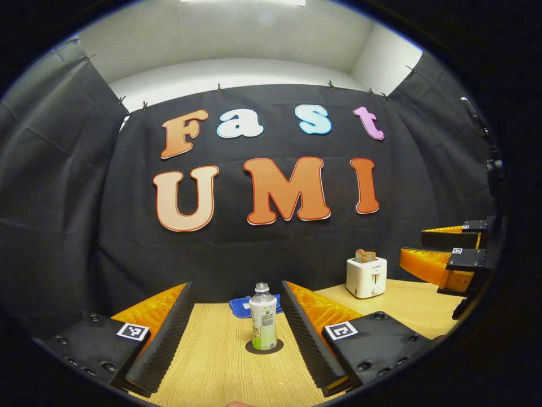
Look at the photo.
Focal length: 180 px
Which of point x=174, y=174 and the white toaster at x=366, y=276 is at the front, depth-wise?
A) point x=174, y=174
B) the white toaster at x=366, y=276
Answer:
B
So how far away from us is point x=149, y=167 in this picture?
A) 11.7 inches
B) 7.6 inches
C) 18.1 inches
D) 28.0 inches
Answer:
D
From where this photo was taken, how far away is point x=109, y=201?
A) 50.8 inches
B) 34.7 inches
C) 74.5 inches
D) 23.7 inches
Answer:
D
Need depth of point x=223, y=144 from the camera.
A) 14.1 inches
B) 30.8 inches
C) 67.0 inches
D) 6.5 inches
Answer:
B
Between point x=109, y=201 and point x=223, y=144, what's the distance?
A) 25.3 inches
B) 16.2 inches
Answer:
A
